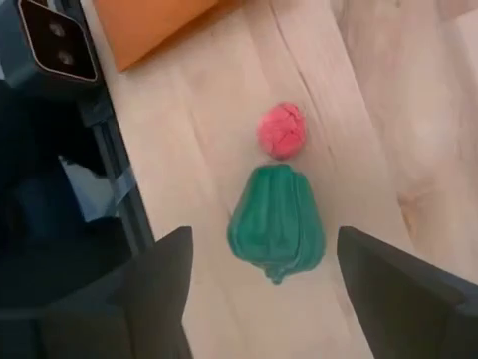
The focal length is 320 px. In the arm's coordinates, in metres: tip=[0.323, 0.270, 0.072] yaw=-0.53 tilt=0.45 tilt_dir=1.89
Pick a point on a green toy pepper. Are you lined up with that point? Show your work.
Green toy pepper: pixel (277, 226)
Where the gripper would land: (295, 215)
Error right in the picture ≈ -0.008 m
Error up in the picture ≈ -0.005 m
Picture right, in the arm's axes = (cos(yaw), sin(yaw)) = (cos(-0.53), sin(-0.53)) = (0.863, -0.506)
Picture up, in the arm's axes = (-sin(yaw), cos(yaw)) = (0.506, 0.863)
Move = error right × picture right + error up × picture up = -0.008 × (0.863, -0.506) + (-0.005) × (0.506, 0.863) = (-0.009, 0.000) m
Goal = tip + move = (0.323, 0.270) + (-0.009, 0.000) = (0.314, 0.270) m
Length of the move = √((-0.009)² + 0.000²) = 0.009 m
Lined up (within 0.02 m)? 0.009 < 0.02, so yes
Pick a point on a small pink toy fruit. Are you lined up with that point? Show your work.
Small pink toy fruit: pixel (281, 131)
Where the gripper would land: (295, 215)
Error right in the picture ≈ -0.012 m
Error up in the picture ≈ 0.040 m
Picture right, in the arm's axes = (cos(yaw), sin(yaw)) = (cos(-0.53), sin(-0.53)) = (0.863, -0.506)
Picture up, in the arm's axes = (-sin(yaw), cos(yaw)) = (0.506, 0.863)
Move = error right × picture right + error up × picture up = -0.012 × (0.863, -0.506) + 0.040 × (0.506, 0.863) = (0.010, 0.041) m
Goal = tip + move = (0.323, 0.270) + (0.010, 0.041) = (0.333, 0.311) m
Length of the move = √(0.010² + 0.041²) = 0.042 m
Lined up (within 0.02 m)? 0.042 ≥ 0.02, so no
